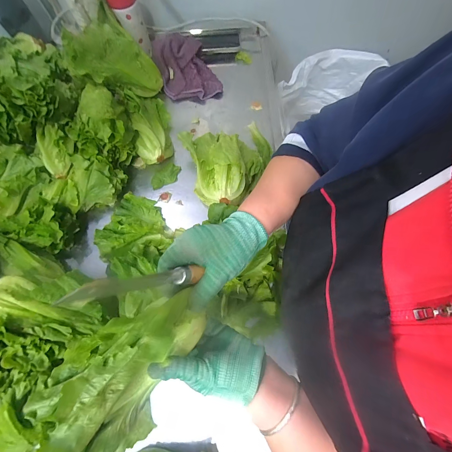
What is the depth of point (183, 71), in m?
0.571
